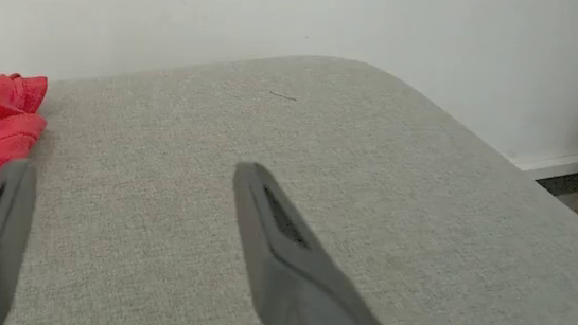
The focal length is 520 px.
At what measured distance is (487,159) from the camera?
1.229 feet

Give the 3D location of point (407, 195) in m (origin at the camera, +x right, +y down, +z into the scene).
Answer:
(0.061, 0.017, 0.319)

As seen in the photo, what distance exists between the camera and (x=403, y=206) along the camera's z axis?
0.309 metres

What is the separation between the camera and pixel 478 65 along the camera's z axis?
70.7 centimetres

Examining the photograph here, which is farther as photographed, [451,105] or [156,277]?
[451,105]

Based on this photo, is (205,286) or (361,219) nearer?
(205,286)

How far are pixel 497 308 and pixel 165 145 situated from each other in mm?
182

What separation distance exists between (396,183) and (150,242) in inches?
5.90

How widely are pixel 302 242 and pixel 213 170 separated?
0.689 feet

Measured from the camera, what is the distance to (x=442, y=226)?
302 millimetres

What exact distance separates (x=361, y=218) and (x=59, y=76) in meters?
0.359

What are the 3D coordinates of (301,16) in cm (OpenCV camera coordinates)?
(1.3, -15.5, 57.2)

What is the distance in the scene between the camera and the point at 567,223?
32.8cm

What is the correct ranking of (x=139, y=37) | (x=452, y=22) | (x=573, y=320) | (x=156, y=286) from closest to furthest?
(x=156, y=286), (x=573, y=320), (x=139, y=37), (x=452, y=22)

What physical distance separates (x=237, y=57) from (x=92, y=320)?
0.410 metres

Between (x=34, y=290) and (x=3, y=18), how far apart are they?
34.5 cm

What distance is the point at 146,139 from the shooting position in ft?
1.045

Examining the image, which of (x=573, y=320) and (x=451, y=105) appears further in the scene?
(x=451, y=105)

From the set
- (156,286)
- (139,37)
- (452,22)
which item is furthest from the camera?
(452,22)

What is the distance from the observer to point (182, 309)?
0.219 meters

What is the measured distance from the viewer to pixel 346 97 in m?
0.411

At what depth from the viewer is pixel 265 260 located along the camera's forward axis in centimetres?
9.0

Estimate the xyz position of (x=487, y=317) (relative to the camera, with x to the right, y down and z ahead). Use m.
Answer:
(0.079, 0.063, 0.255)
